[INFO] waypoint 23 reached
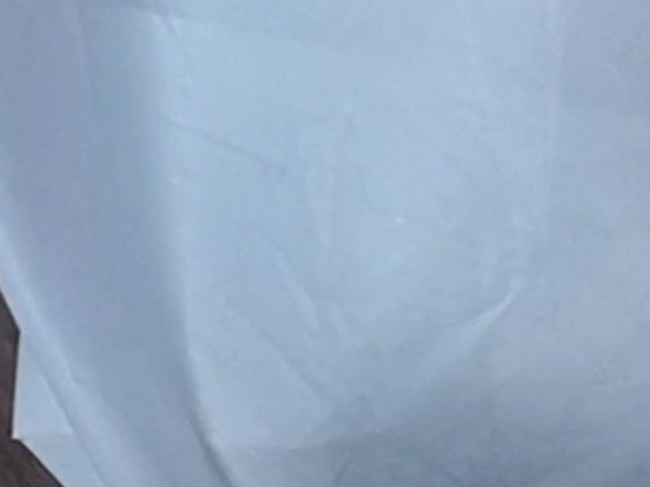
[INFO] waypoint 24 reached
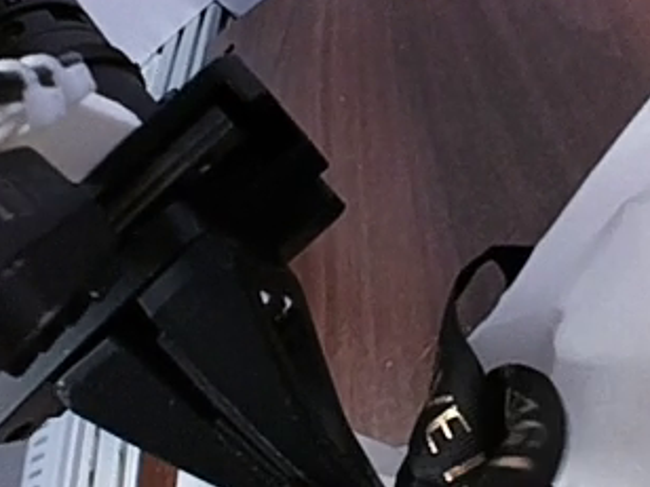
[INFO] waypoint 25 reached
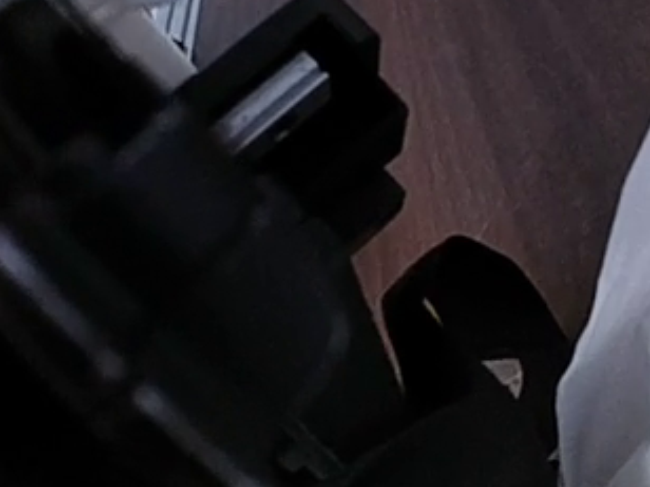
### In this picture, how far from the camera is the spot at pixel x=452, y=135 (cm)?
24.6 centimeters.

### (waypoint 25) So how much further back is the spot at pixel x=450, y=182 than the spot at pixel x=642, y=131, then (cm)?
5.3 centimeters.

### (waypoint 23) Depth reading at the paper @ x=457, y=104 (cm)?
9.7 centimeters.

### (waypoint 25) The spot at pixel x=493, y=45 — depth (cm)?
24.9 centimeters.

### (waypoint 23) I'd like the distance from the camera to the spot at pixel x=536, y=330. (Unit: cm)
9.4 centimeters.

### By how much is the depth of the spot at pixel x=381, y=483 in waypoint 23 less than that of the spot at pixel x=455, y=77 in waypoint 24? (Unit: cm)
21.5 centimeters.

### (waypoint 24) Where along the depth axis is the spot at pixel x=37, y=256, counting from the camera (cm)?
6.9 centimeters.

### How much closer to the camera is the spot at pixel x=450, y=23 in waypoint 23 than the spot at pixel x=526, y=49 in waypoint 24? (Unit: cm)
19.3 centimeters.

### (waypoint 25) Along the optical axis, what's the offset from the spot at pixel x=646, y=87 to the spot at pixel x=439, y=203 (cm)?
4.9 centimeters.

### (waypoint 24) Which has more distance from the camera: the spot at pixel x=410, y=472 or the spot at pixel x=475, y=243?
The spot at pixel x=475, y=243.

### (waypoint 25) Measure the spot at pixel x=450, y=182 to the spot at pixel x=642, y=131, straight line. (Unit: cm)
7.1 centimeters.

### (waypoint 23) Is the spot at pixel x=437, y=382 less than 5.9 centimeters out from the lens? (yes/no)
No.

